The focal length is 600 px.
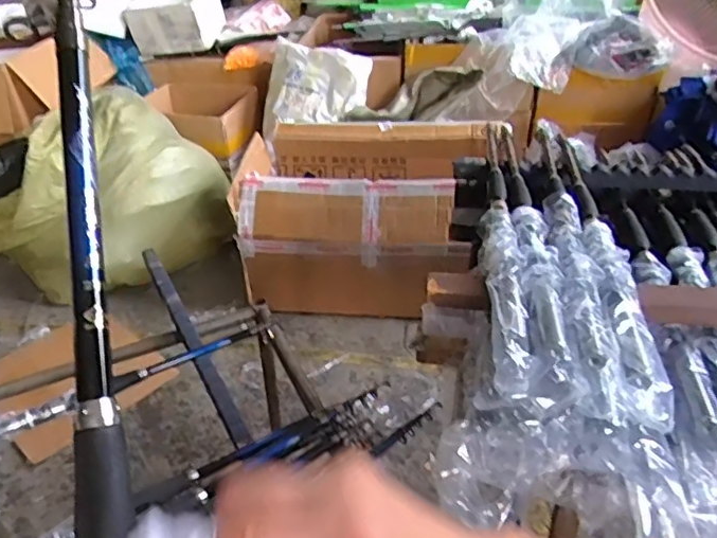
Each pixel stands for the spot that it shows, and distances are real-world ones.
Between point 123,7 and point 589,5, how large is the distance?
5.651ft

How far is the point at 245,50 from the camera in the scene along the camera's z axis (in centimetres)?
233.7

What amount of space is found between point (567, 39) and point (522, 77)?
185 mm

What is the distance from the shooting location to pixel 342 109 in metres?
2.038

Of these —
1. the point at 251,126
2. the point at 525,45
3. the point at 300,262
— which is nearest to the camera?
the point at 300,262

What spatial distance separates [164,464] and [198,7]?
1692mm

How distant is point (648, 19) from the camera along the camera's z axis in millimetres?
1902

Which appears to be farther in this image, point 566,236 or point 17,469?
point 17,469

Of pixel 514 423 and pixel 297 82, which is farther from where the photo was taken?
pixel 297 82

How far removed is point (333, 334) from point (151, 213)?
675mm

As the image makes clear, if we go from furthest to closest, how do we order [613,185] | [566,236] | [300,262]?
[300,262], [613,185], [566,236]

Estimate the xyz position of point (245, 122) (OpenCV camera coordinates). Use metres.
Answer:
(-0.404, -0.522, 2.135)

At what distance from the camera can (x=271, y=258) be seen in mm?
1637

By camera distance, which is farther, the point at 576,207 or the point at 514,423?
the point at 576,207

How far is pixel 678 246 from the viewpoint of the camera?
789 mm

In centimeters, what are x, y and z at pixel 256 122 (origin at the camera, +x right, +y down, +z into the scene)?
(-37.0, -53.2, 217.7)

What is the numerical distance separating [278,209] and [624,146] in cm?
105.8

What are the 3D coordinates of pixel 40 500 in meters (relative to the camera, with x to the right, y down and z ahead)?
(-0.690, 0.502, 1.286)

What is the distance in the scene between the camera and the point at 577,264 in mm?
697

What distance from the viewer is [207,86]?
2.278m

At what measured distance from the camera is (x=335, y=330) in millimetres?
1691

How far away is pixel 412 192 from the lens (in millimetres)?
1535

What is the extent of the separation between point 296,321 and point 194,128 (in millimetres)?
865
